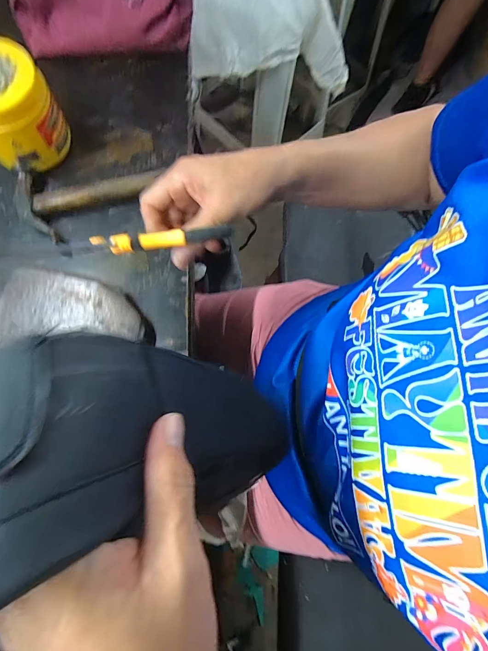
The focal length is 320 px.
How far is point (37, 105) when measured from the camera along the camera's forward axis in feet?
1.111

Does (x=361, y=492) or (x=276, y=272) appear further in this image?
(x=276, y=272)

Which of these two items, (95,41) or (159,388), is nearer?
(159,388)

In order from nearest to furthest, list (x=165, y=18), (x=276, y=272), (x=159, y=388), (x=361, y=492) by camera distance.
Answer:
1. (x=159, y=388)
2. (x=361, y=492)
3. (x=165, y=18)
4. (x=276, y=272)

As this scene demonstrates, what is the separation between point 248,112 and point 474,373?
1515mm

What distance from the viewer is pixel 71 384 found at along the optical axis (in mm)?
114

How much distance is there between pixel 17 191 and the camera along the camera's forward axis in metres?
0.376

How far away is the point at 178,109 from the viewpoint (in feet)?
1.447

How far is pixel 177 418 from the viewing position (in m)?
0.143

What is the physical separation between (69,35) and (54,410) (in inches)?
21.75

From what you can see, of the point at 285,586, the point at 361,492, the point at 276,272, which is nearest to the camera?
the point at 361,492

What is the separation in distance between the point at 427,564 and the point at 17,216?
502 mm

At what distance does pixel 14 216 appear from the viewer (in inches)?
14.72

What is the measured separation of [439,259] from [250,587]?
1071 mm

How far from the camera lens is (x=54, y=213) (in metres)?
0.370

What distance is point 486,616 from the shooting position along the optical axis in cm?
15.2

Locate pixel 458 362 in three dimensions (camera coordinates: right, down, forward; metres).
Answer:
(0.118, 0.022, 0.183)

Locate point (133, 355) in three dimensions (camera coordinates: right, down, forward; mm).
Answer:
(-53, 15, 145)

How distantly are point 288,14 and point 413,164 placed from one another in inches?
28.05

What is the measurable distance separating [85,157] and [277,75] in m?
0.717

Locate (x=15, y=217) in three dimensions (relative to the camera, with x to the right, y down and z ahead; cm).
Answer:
(-27.9, -13.0, 37.4)

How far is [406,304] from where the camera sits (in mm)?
210

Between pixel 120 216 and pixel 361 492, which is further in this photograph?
pixel 120 216
